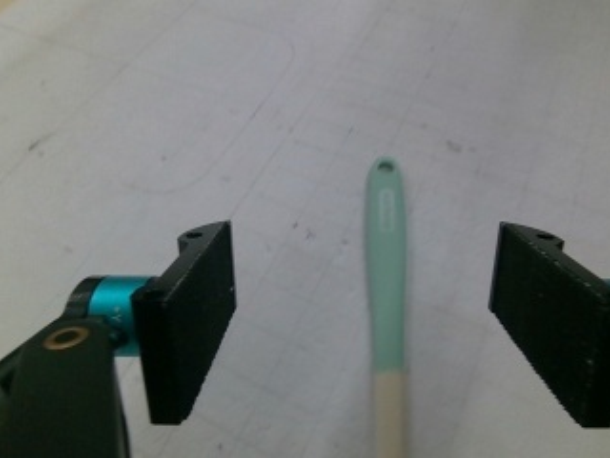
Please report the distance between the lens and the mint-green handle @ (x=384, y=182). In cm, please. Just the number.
20.7
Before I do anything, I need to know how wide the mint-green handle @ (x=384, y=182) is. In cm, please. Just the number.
1.7
